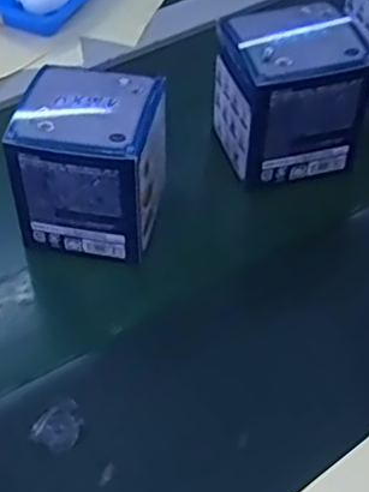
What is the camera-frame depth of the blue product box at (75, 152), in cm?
48.2
